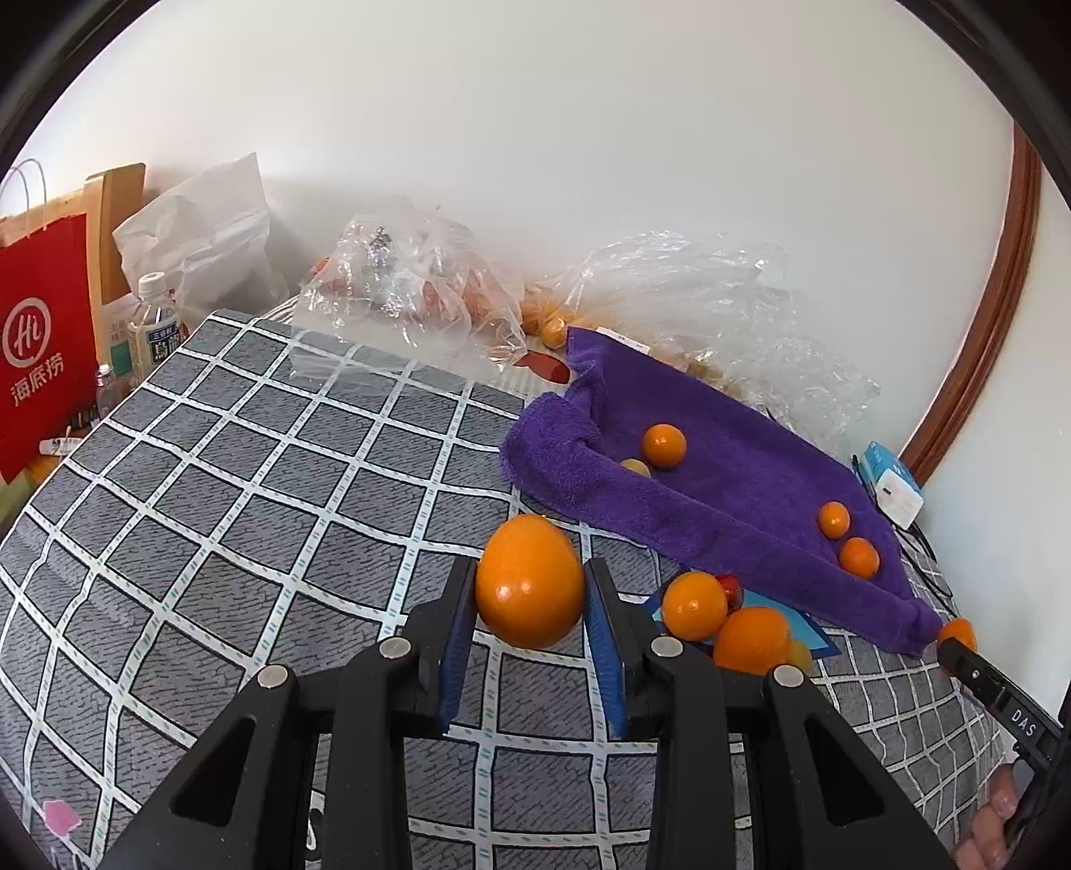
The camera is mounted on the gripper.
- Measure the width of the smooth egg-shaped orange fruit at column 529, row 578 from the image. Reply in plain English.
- The estimated width of the smooth egg-shaped orange fruit at column 529, row 578 is 0.029m.
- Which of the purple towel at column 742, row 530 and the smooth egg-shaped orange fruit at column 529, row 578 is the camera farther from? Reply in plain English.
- Of the purple towel at column 742, row 530 and the smooth egg-shaped orange fruit at column 529, row 578, the one farther from the camera is the purple towel.
